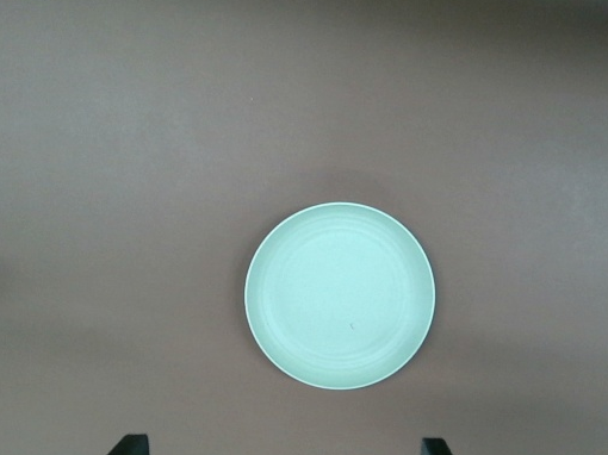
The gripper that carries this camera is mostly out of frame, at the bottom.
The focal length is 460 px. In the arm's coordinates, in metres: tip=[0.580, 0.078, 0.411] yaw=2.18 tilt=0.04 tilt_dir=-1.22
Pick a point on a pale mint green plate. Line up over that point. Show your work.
Pale mint green plate: at (339, 282)
Where the gripper would land: (319, 293)
Gap right in the image ≈ 0.024 m
Gap up in the image ≈ 0.013 m
Image right, in the arm's axes = (cos(yaw), sin(yaw)) = (cos(2.18), sin(2.18)) = (-0.572, 0.820)
Image up, in the arm's axes = (-sin(yaw), cos(yaw)) = (-0.820, -0.572)
Move = gap right × image right + gap up × image up = 0.024 × (-0.572, 0.820) + 0.013 × (-0.820, -0.572) = (-0.024, 0.012) m
New position = tip + move = (0.580, 0.078) + (-0.024, 0.012) = (0.556, 0.090) m
Distance to move = √((-0.024)² + 0.012²) = 0.027 m
Lined up before the move (within 0.02 m)? 0.027 ≥ 0.02, so no
